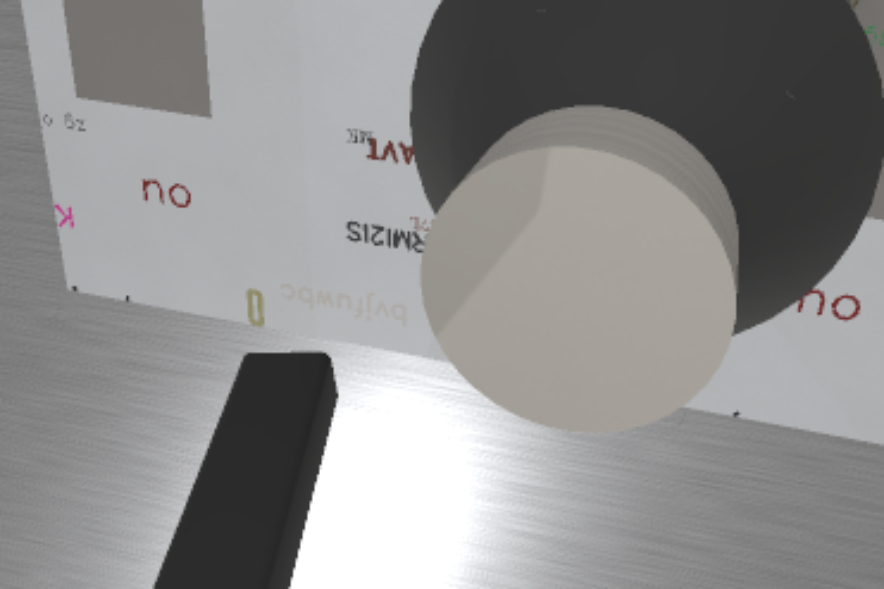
Work out how far the surface at (775, 70) is from the camera's viewpoint.
Roughly 10.2 cm from the viewpoint.

Should the TCP slide left or right to align with the surface at (775, 70)?
Confirmed: right.

from the fingertips, is the bottle located at (611, 201) under 5 cm away
(Y/N)
Y.

